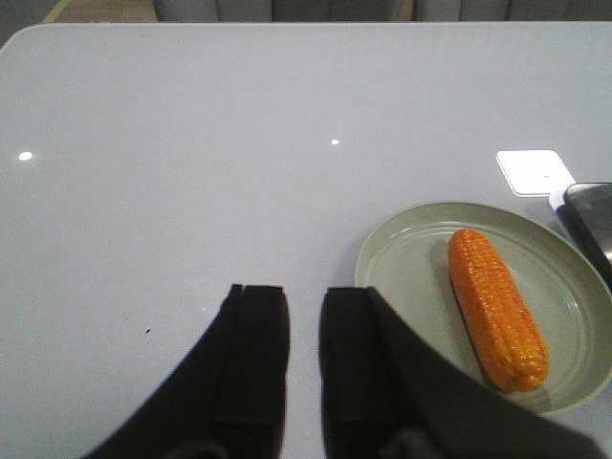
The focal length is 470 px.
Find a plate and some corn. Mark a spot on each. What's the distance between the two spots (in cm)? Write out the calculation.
Plate: pixel (403, 262), depth ~ 40.5 cm
Corn: pixel (507, 337), depth ~ 31.4 cm
Difference across the image ~ 6.3 cm
Depth difference = 40.5 - 31.4 = 9.1 cm
Total distance = sqrt(difference across the image**2 + depth difference**2) = sqrt(6.3**2 + 9.1**2) = 11.1 cm
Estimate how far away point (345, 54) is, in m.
0.718
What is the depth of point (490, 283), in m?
0.347
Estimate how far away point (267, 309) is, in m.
0.101
